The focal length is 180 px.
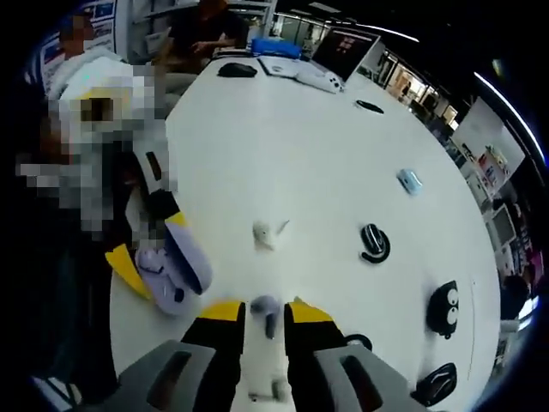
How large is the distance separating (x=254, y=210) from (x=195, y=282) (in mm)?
89

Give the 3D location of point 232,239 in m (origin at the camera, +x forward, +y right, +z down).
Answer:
(0.147, -0.030, 0.019)

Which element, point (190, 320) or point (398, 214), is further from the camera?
point (398, 214)

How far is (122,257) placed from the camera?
0.296 feet

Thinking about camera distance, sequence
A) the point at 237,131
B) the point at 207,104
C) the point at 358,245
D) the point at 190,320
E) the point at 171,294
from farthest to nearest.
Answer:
1. the point at 207,104
2. the point at 237,131
3. the point at 358,245
4. the point at 190,320
5. the point at 171,294

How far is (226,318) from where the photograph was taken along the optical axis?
0.272ft

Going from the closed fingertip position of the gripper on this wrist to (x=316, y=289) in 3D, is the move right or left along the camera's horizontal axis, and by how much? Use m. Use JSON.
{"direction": "right", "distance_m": 0.028}

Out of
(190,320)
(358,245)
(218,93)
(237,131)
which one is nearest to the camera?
(190,320)

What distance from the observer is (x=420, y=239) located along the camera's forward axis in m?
0.189

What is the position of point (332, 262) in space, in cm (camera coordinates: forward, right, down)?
(15.2, 5.8, 4.0)

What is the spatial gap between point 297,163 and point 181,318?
197 millimetres

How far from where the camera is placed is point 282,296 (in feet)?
0.428

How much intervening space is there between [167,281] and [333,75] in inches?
23.00

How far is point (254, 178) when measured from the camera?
18.4cm

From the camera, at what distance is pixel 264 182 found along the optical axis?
0.183 meters

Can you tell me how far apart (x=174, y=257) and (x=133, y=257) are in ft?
0.112

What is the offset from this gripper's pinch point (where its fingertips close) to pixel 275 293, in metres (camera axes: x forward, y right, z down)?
(0.003, -0.005, 0.004)

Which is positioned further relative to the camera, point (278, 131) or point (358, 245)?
point (278, 131)

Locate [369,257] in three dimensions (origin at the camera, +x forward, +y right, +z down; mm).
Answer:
(153, 99, 39)

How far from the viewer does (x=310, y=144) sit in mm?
234

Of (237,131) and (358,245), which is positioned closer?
(358,245)

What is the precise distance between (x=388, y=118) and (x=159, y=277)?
2.151 ft

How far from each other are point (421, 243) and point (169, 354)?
291mm

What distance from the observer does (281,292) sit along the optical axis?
0.132 metres

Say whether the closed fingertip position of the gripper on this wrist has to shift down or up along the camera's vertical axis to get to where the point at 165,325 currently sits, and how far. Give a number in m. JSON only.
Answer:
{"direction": "down", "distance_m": 0.026}

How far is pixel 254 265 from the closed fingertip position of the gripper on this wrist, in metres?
0.030

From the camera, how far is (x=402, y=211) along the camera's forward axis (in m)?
0.207
